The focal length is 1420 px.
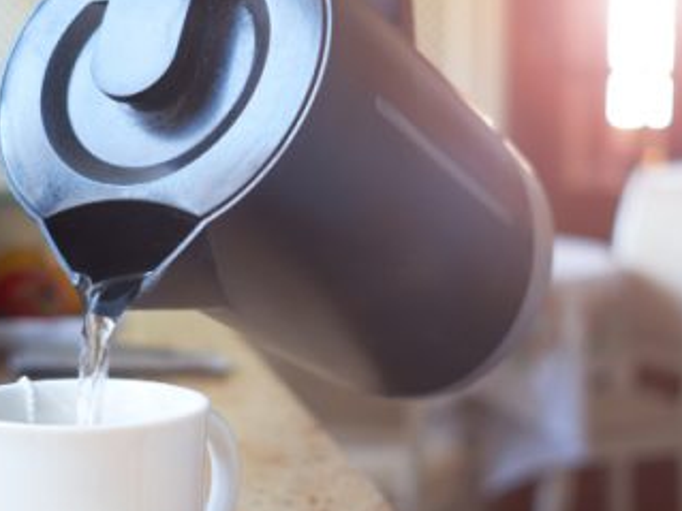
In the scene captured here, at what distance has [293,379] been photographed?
2.89 m

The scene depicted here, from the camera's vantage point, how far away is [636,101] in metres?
5.46

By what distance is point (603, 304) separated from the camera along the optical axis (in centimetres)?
307

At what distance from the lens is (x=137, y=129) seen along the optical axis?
551 mm

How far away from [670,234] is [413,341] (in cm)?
256

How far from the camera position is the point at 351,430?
107 inches

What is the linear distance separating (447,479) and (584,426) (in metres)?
0.32

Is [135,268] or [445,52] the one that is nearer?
[135,268]

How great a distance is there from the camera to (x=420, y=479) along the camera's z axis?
8.72ft

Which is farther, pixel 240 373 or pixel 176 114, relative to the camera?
pixel 240 373

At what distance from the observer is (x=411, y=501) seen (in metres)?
2.64

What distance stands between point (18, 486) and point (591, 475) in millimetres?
4079

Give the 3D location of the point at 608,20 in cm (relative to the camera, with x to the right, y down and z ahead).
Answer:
(97, -85, 523)

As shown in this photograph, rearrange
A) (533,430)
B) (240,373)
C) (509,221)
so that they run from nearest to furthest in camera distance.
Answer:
(509,221) → (240,373) → (533,430)

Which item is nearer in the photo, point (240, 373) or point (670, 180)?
point (240, 373)

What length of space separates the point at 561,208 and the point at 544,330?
2.48 m

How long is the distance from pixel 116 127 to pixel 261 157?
0.07 meters

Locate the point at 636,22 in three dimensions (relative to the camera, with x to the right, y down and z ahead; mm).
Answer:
(1101, -868, 5389)

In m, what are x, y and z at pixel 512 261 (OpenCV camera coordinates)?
(0.09, 0.00, 0.71)

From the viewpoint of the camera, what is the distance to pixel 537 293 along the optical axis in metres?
0.74

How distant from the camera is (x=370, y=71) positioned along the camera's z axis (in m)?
0.58

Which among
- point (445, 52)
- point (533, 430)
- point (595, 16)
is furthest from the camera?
point (595, 16)

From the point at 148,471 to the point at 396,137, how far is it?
0.18 meters
